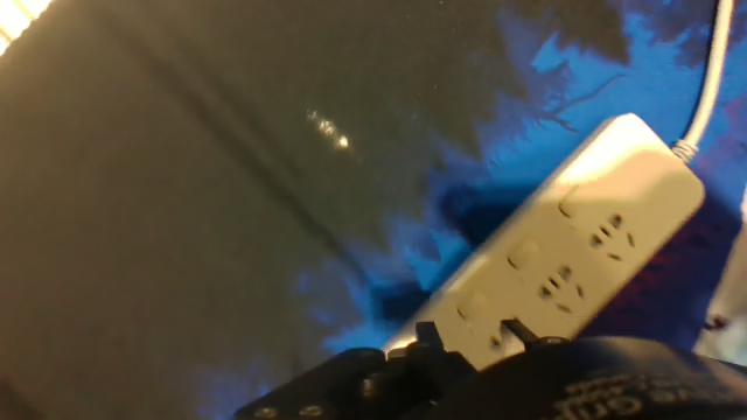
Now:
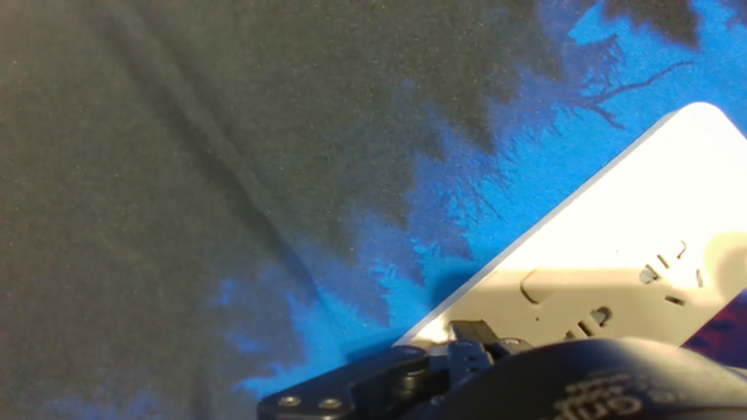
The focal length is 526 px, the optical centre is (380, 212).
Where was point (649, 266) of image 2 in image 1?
[594, 234]
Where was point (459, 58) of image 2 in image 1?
[451, 92]
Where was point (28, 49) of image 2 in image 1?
[129, 121]
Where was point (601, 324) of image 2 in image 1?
[565, 279]
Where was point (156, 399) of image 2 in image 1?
[265, 359]
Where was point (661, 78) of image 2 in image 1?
[602, 90]
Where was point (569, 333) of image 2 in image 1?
[543, 288]
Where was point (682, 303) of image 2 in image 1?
[620, 259]
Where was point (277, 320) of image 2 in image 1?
[340, 296]
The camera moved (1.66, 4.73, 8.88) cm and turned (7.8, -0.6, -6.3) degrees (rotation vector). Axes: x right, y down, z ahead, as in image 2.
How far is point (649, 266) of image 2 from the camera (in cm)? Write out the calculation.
Same point in image 1: (594, 234)
Lens distortion: small
Corrected for the turn = (594, 234) rotated by (-7.8, 0.6, 6.3) degrees = (597, 331)
Disparity in y = 331 - 266 = 65 px
Pixels from centre = 331 - 212 = 119 px
Depth = (focal length * move down - pixels from centre * move ahead) / disparity = (526 * 4.73 - 119 * 8.88) / 65 = (2487.98 - 1056.72) / 65 = 1431.26 / 65 = 22.0 cm
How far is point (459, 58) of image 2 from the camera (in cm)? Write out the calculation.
Same point in image 1: (451, 92)
Lens distortion: small
Corrected for the turn = (451, 92) rotated by (-7.8, 0.6, 6.3) degrees = (464, 174)
Disparity in y = 174 - 58 = 116 px
Pixels from centre = 174 - 212 = -38 px
Depth = (focal length * move down - pixels from centre * move ahead) / disparity = (526 * 4.73 - (-38) * 8.88) / 116 = (2487.98 - (-337.44)) / 116 = 2825.42 / 116 = 24.4 cm
